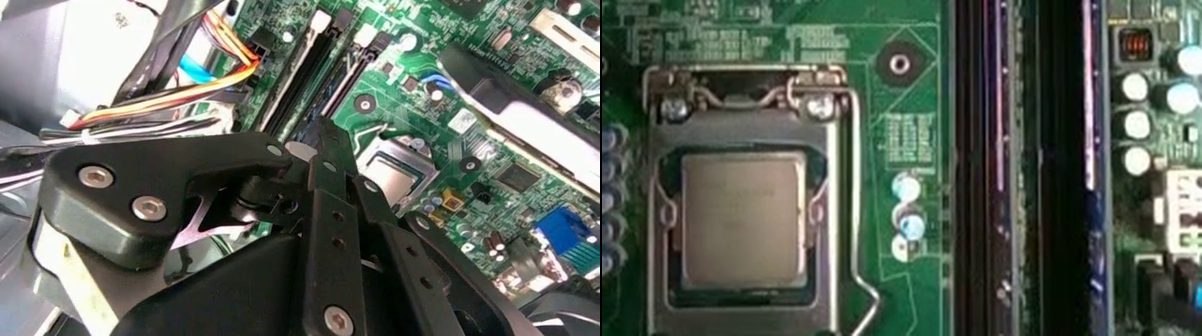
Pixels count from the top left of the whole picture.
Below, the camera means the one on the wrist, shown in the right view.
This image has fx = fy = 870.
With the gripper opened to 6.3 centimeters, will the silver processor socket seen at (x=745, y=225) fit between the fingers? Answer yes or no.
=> Yes.
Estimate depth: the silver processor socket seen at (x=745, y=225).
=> 20.7 centimeters.
